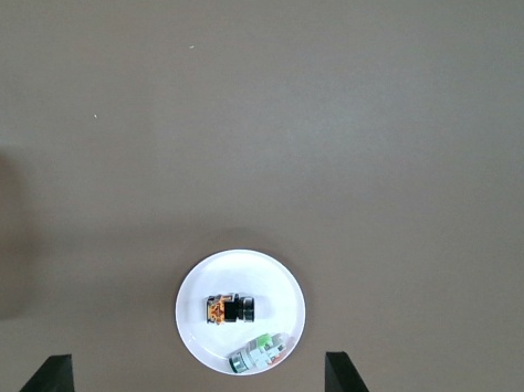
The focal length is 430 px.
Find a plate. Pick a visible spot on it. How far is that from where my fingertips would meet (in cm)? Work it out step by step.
Where the fingertips would meet: pixel (198, 361), depth ≈ 16.4 cm
Plate: pixel (248, 273), depth ≈ 61.7 cm
Forward = object depth - fingertip depth = 61.7 - 16.4 = 45.3 cm
Right of the fingertips ≈ 4.2 cm
Down from the fingertips ≈ 3.7 cm
Straight-line distance = sqrt(forward^2 + right^2 + down^2) = sqrt(45.3^2 + 4.2^2 + 3.7^2) = 45.6 cm
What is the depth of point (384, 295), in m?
0.616
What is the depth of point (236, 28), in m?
0.590
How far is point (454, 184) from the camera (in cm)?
59.9
